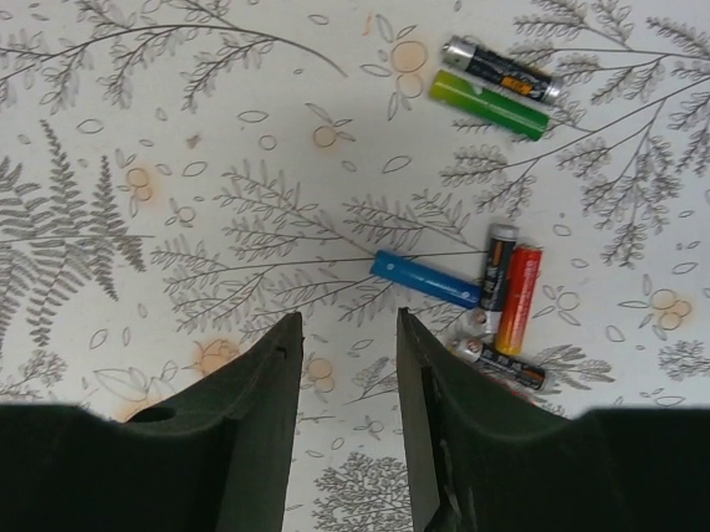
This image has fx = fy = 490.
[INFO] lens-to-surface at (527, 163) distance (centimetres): 18.3
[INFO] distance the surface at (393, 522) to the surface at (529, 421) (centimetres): 18.7
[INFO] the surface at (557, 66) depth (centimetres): 17.3
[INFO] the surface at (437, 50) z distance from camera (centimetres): 17.5
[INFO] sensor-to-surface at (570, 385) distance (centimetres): 20.5
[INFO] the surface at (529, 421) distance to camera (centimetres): 7.0
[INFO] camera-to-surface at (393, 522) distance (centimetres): 22.9
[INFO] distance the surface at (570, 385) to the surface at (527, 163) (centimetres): 9.5
